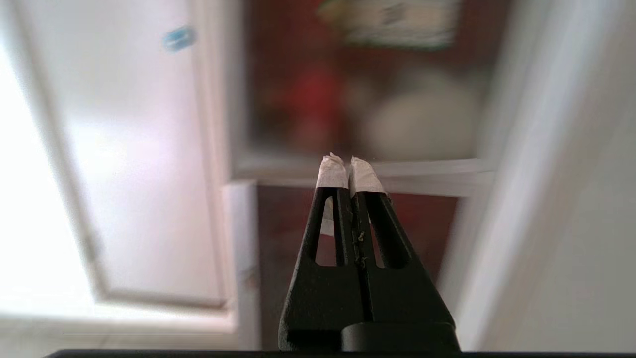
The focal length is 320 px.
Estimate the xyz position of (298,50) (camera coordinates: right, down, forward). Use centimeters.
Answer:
(-4.5, -28.5, 72.0)

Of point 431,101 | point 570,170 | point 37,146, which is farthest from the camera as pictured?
point 37,146

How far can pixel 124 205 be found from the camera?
44.99 inches

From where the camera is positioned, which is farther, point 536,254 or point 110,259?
point 110,259

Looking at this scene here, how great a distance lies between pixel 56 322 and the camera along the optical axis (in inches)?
53.98

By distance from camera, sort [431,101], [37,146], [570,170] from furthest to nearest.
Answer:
[37,146], [431,101], [570,170]

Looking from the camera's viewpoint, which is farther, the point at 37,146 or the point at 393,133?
the point at 37,146

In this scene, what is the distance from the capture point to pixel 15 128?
3.339ft

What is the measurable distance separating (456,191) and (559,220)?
0.218 metres

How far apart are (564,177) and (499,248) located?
0.218 meters

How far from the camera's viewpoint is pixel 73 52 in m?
0.935

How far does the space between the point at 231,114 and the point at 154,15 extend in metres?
0.405

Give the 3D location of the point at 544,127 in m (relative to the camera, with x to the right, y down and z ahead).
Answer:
(0.426, -0.096, 0.601)

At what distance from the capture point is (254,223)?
2.885 feet

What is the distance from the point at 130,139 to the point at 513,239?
1110 millimetres

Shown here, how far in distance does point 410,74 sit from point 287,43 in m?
0.284

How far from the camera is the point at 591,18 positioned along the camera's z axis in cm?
51.7

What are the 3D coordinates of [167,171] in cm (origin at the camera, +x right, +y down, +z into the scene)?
(-50.6, -2.3, 107.7)

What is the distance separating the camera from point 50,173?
1078mm

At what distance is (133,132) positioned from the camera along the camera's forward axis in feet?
3.366

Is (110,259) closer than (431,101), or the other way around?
(431,101)

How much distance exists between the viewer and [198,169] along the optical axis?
1.065 meters

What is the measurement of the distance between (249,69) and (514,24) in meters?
0.556
